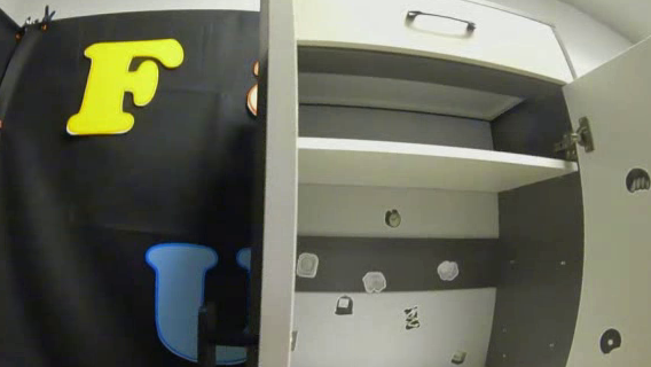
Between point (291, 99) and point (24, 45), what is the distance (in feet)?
3.585

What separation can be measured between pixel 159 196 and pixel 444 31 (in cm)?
67.6

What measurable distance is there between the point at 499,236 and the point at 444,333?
0.887ft

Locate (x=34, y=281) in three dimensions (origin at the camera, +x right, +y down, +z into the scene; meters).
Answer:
(-0.663, 0.249, 0.622)

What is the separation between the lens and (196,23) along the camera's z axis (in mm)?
888

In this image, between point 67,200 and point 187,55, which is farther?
point 187,55

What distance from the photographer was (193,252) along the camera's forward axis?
0.741 m

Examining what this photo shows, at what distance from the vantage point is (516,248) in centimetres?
69.7

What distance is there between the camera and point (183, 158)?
78.1cm

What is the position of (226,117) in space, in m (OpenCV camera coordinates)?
(-0.227, -0.180, 0.829)

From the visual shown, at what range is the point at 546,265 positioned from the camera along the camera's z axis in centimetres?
58.1

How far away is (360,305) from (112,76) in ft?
2.806

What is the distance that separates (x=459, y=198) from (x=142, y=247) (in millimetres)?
707

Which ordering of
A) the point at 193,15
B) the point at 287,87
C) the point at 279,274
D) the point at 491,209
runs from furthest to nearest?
the point at 193,15 → the point at 491,209 → the point at 287,87 → the point at 279,274

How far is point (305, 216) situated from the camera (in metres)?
0.720

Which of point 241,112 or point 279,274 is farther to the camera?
point 241,112

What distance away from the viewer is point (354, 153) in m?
0.461

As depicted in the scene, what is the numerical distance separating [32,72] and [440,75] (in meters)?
0.998

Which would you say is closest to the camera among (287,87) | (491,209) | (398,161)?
(287,87)

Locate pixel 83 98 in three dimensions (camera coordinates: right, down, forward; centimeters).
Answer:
(-59.0, -26.6, 75.5)

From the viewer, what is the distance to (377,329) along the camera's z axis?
694 millimetres

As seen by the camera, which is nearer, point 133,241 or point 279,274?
point 279,274

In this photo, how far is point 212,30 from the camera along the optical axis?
0.892 metres
